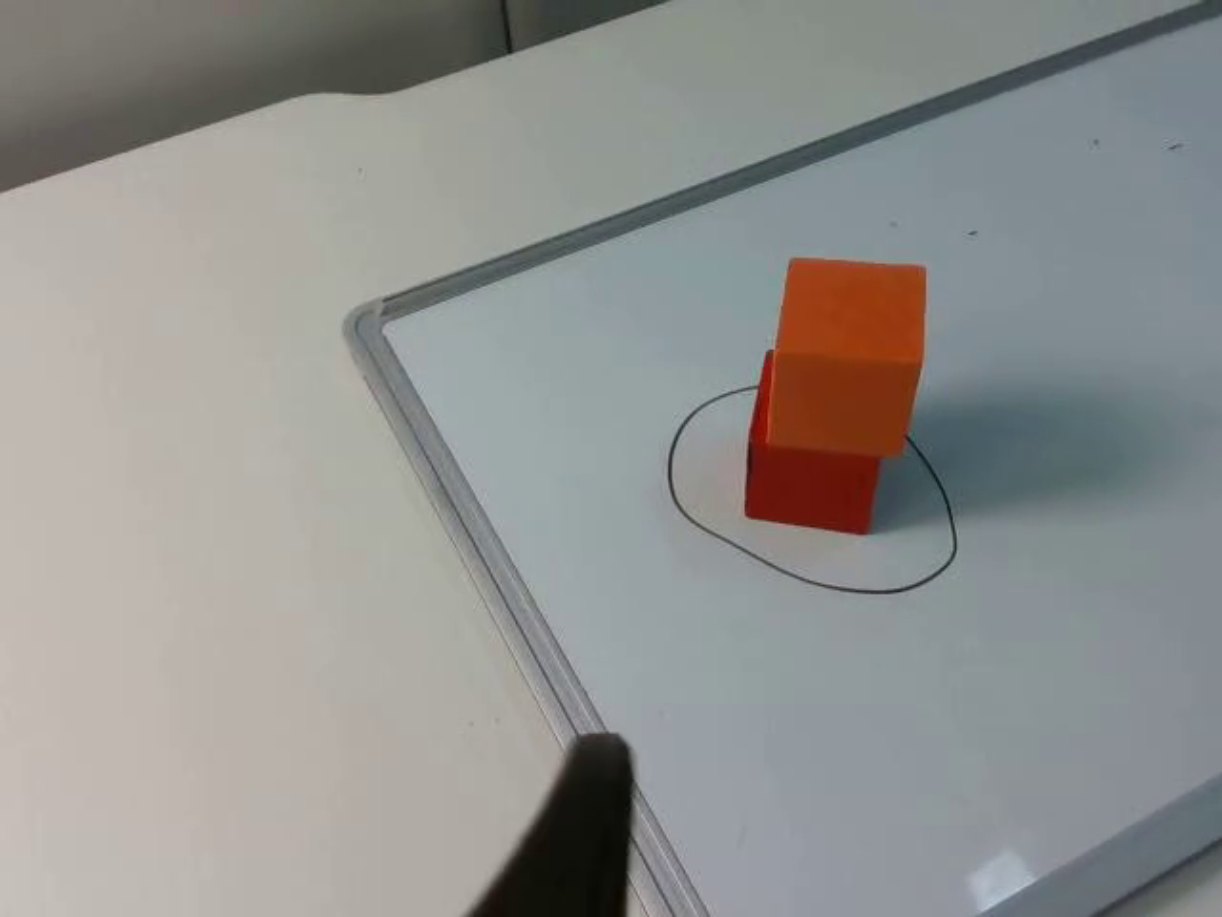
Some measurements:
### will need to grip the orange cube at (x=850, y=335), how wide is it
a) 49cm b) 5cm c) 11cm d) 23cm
b)

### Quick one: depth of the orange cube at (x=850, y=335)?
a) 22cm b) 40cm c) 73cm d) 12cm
b)

